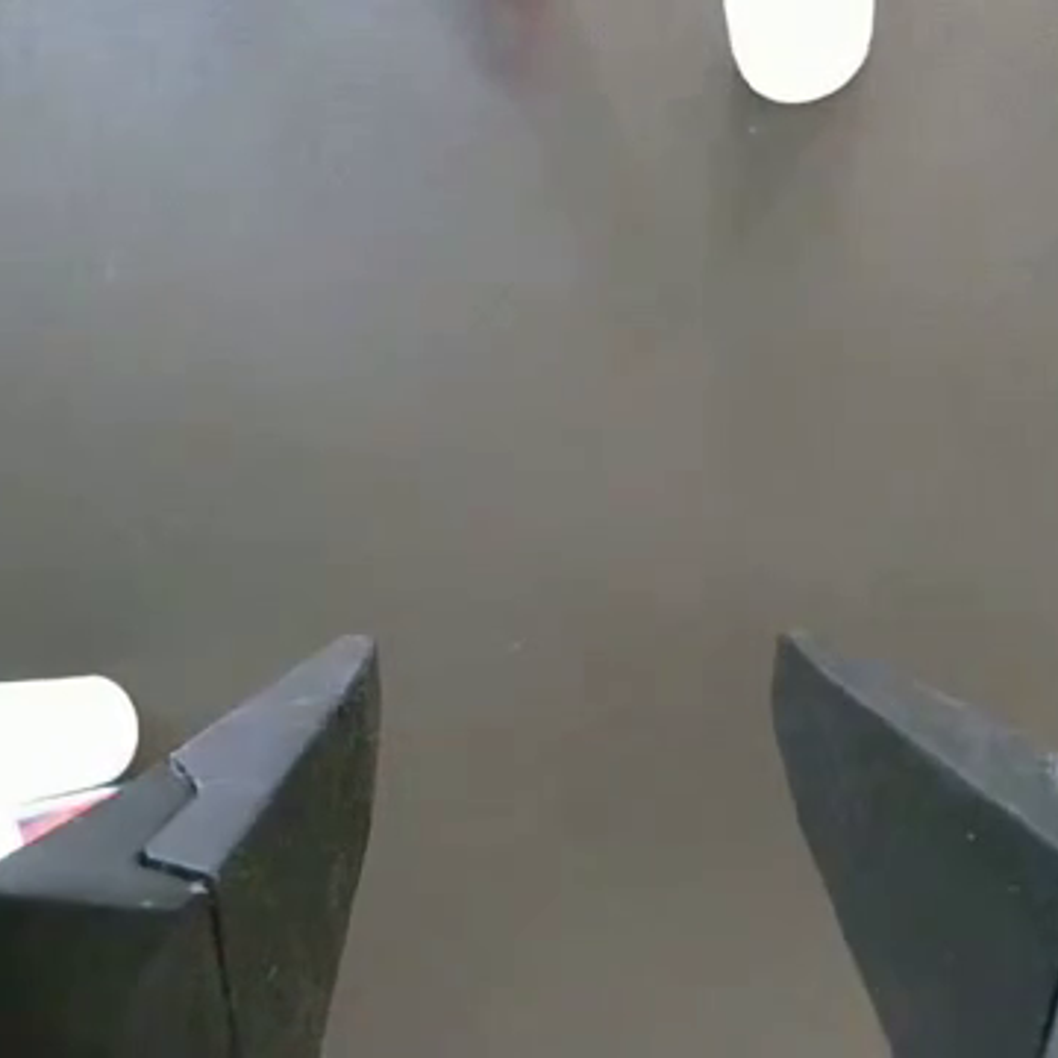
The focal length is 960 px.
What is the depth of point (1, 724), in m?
0.25
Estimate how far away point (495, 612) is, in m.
0.26
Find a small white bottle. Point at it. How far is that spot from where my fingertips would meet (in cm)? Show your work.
Where the fingertips would meet: at (605, 694), depth ≈ 10.9 cm
Small white bottle: at (792, 60), depth ≈ 22.8 cm
Forward = object depth − fingertip depth = 22.8 − 10.9 = 11.9 cm
Right of the fingertips ≈ 5.7 cm
Down from the fingertips ≈ -13.2 cm
Distance = √(forward² + right² + down²) = √(11.9² + 5.7² + (-13.2)²) = 18.7 cm
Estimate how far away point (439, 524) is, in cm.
26.8
